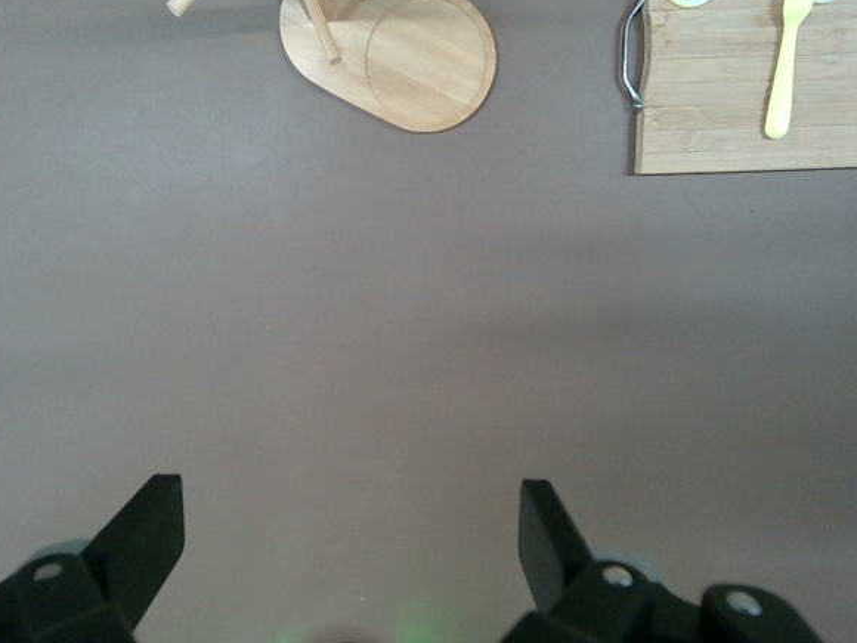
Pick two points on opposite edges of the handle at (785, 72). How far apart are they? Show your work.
Real size ≈ 10.3 cm
Edge pixels: (775, 137), (793, 26)
Size in pixels = sqrt((793 - 775)^2 + (137 - 26)^2) = 112 px
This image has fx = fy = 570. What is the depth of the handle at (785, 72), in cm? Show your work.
Depth = focal length * real size / size in pixels = 570 * 10.3 / 112 = 52.4 cm
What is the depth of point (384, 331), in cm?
62.4
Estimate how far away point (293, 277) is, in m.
0.614
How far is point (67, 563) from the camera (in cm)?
10.8
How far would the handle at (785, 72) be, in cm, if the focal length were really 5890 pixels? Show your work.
Depth = focal length * real size / size in pixels = 5890 * 10.3 / 112 = 541.7 cm
